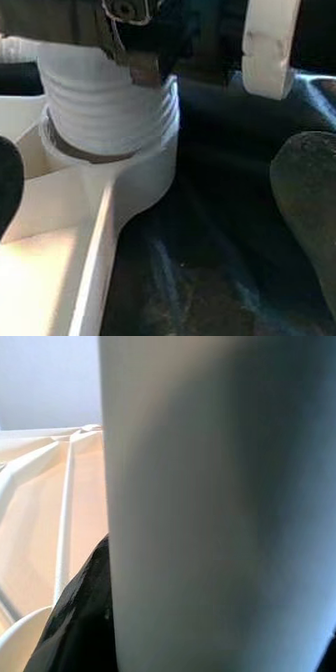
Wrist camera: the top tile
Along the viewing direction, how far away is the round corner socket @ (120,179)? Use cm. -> 18.4 cm
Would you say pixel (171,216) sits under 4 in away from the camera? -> no
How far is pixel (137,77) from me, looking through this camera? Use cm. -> 13.4 cm
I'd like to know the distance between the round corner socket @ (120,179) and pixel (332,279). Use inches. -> 4.2 in
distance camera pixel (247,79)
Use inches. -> 4.9 in
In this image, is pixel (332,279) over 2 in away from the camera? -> yes
